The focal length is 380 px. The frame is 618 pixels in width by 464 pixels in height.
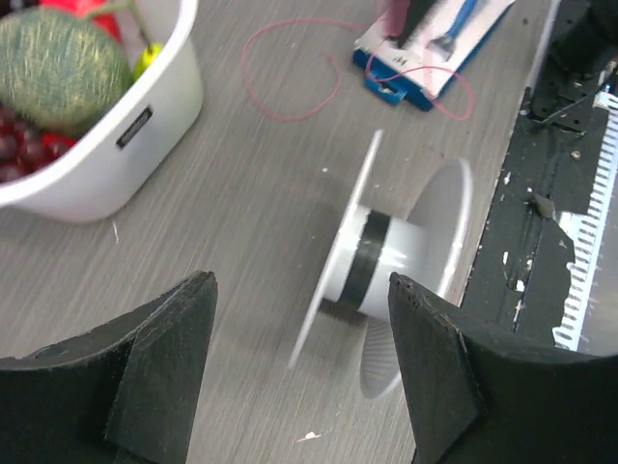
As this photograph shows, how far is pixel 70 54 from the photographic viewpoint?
0.329m

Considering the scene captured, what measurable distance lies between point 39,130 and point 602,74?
63.2cm

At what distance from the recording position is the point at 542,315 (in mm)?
399

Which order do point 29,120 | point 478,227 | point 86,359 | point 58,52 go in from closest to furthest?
point 86,359 → point 58,52 → point 29,120 → point 478,227

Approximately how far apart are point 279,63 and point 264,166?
13.9 centimetres

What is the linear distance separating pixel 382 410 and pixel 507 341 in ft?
1.085

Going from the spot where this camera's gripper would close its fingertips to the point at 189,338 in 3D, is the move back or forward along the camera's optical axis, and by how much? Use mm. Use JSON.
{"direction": "back", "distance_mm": 34}

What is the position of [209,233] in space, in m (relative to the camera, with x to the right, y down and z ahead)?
(-0.109, -0.001, 0.411)

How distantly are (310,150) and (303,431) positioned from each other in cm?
29.8

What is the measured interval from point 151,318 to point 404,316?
7.8cm

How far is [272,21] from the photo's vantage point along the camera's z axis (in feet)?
1.580

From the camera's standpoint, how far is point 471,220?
0.426m

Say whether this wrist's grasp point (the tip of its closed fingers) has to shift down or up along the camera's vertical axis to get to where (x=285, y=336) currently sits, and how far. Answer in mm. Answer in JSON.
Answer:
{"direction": "down", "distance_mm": 87}

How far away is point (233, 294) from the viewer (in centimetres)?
39.7

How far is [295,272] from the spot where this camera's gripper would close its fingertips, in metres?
0.257

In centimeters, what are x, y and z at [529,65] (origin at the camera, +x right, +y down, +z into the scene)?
(28.1, -21.6, 48.0)

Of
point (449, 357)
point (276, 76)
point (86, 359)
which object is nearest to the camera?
point (86, 359)

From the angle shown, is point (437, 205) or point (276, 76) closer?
point (437, 205)

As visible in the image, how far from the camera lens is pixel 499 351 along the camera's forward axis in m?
0.072

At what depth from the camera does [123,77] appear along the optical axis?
37.1cm

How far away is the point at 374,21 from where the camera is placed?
19.17 inches

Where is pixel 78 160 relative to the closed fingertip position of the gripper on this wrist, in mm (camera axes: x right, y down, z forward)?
(-166, -72, 126)

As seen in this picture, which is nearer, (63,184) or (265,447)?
(63,184)

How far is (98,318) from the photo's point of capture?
1.265 ft

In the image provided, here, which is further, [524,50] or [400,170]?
[524,50]

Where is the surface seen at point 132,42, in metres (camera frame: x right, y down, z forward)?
(-0.214, -0.231, 0.453)

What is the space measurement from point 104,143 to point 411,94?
331 millimetres
